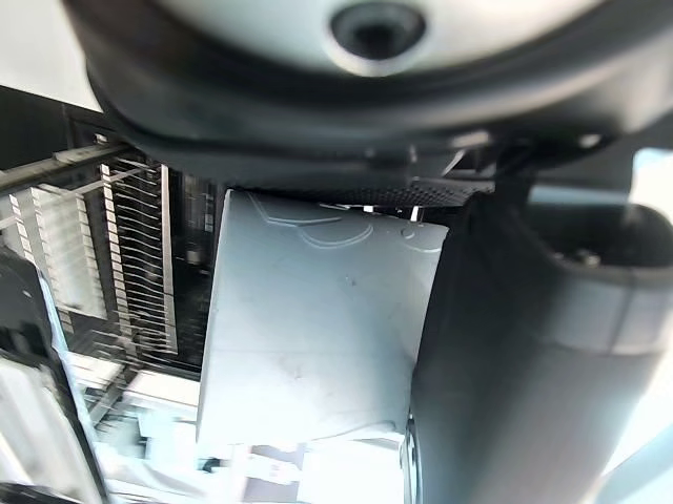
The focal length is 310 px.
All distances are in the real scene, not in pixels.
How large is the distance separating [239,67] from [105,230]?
72.2cm

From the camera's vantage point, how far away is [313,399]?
0.257ft

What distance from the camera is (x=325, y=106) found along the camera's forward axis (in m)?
0.05

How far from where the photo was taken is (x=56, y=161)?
45.9cm

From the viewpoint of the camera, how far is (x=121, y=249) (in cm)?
62.7

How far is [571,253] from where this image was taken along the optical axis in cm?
4.4

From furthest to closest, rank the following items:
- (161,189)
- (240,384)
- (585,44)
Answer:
(161,189) → (240,384) → (585,44)

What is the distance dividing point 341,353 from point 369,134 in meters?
0.05

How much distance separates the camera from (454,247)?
0.06m

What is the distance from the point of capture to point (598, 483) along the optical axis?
0.171ft

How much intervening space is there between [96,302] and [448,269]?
2.780ft

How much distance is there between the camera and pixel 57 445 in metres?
0.36

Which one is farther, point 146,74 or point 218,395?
point 218,395

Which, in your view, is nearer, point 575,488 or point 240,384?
point 575,488

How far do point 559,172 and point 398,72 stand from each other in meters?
0.03

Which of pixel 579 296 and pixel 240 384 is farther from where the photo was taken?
pixel 240 384

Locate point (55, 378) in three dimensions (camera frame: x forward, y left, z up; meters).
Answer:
(0.314, 0.297, -0.112)

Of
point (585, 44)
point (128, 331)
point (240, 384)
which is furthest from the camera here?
point (128, 331)

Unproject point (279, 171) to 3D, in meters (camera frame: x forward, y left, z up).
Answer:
(0.062, 0.014, 0.019)

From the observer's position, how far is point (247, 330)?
0.252 feet

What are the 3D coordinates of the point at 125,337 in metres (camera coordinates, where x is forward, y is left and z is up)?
(0.734, 0.522, -0.163)

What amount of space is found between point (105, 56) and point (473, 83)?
0.05 meters

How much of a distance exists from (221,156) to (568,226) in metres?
0.06
